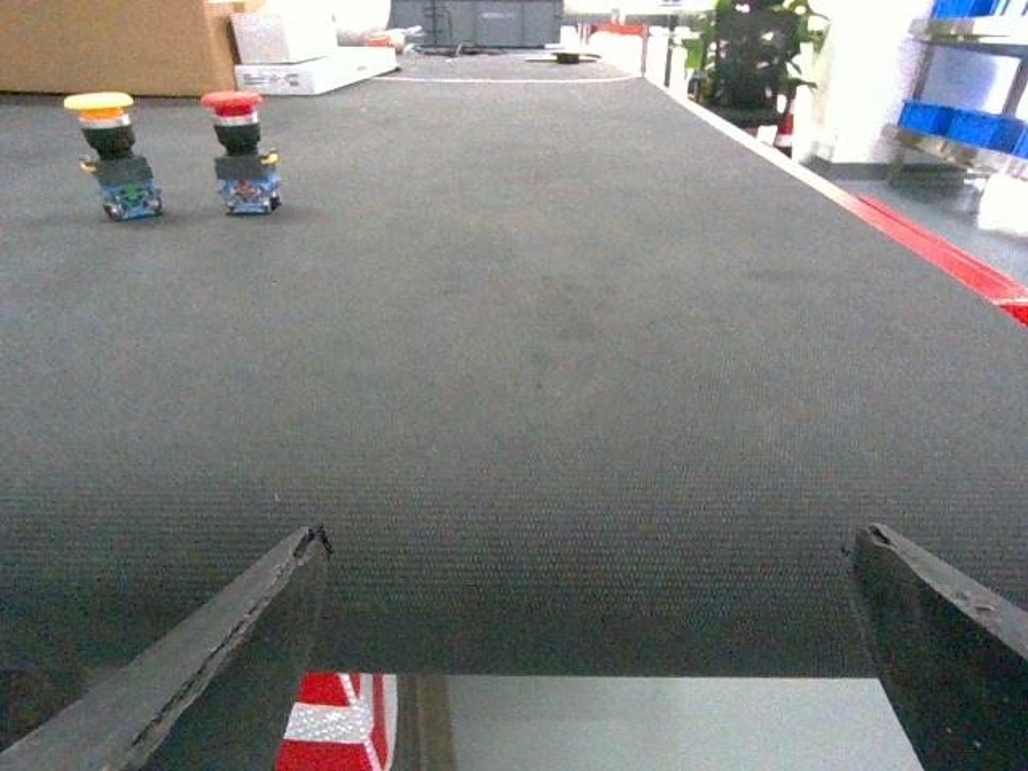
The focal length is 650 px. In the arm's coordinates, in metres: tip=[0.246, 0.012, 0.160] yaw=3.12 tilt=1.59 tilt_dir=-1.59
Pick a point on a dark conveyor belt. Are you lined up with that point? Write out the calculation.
Dark conveyor belt: at (590, 381)
Spot straight below the gripper: (570, 765)
Offset right in the image ≈ 0.015 m
Offset up in the image ≈ 0.156 m
Image right, in the arm's axes = (cos(yaw), sin(yaw)) = (cos(3.12), sin(3.12)) = (-1.000, 0.022)
Image up, in the arm's axes = (-sin(yaw), cos(yaw)) = (-0.022, -1.000)
Move = offset right × image right + offset up × image up = 0.015 × (-1.000, 0.022) + 0.156 × (-0.022, -1.000) = (-0.018, -0.156) m
Target = tip + move = (0.246, 0.012) + (-0.018, -0.156) = (0.228, -0.144) m
Length of the move = √((-0.018)² + (-0.156)²) = 0.157 m
Lined up (within 0.02 m)? 0.157 ≥ 0.02, so no
